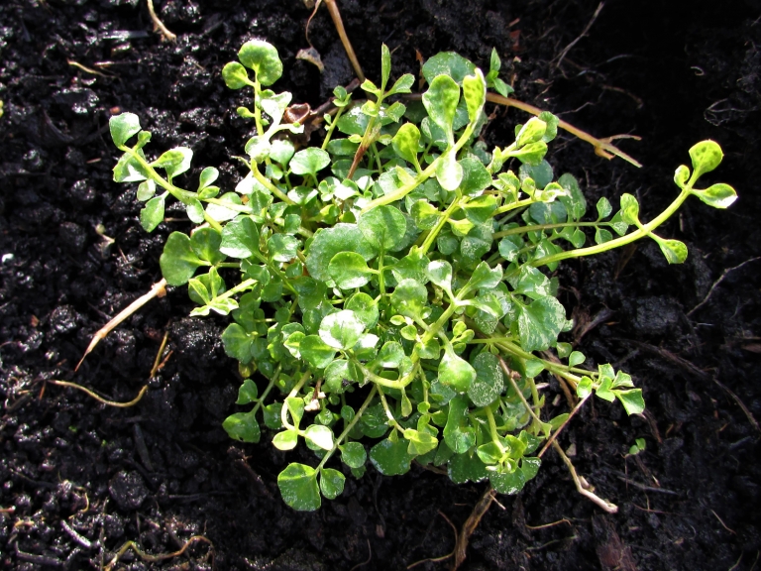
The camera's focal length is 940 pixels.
Seen from the camera, the dry twig at x=124, y=315 lies at a depth of 17.5 cm.
From the viewpoint, the thin root at x=578, y=133 is farther than the green stem at x=618, y=241 by approximately 3.7 cm.
From the hairy bittercress plant at x=393, y=274 to the rounded green leaf at x=335, y=246 it is 1.0 cm.
Comparing the hairy bittercress plant at x=393, y=274 and the surface at x=157, y=322, the smaller distance from the camera belongs to the hairy bittercress plant at x=393, y=274.
Between the rounded green leaf at x=335, y=246 and the surface at x=693, y=128, the one lying at greater depth is the surface at x=693, y=128.
The estimated depth of the surface at x=355, y=238 from the camera is 14.5 cm.
Going straight from the thin root at x=578, y=133 to the dry twig at x=124, y=315 covers 9.2 cm.
